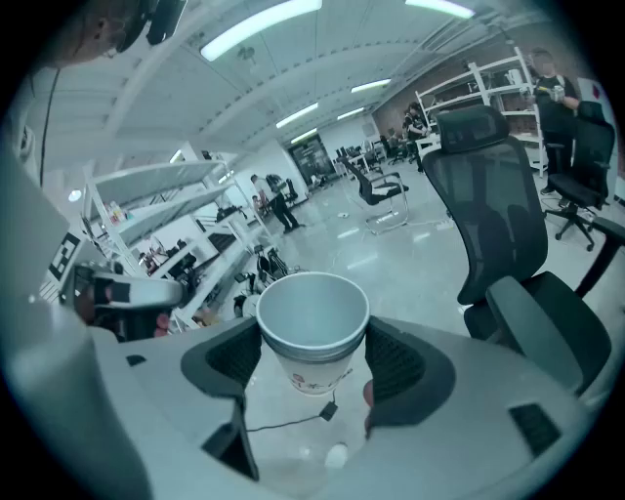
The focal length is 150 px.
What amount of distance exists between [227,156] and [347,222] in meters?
4.134

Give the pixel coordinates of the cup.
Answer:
(312,327)

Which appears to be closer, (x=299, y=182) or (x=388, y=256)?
(x=388, y=256)

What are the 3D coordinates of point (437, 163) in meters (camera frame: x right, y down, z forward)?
(0.440, -0.291, 0.381)

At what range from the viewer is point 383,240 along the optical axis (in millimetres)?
1578

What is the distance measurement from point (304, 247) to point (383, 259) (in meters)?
1.312

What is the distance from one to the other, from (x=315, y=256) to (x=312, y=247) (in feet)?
0.910

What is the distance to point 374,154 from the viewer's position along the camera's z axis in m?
4.579

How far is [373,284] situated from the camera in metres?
1.174

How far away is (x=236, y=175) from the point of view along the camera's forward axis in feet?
16.283

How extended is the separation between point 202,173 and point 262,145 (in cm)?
367.9

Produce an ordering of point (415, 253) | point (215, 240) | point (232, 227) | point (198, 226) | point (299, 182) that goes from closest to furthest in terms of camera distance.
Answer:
point (415, 253)
point (232, 227)
point (198, 226)
point (215, 240)
point (299, 182)

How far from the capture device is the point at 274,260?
179.4 centimetres

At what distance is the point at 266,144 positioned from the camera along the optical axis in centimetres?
457.4

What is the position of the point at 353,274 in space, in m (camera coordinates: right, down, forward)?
(0.408, 0.273, 1.385)

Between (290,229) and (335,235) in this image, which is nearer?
(335,235)

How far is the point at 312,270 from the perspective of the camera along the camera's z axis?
176.3 centimetres

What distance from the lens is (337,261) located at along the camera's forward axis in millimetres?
1682
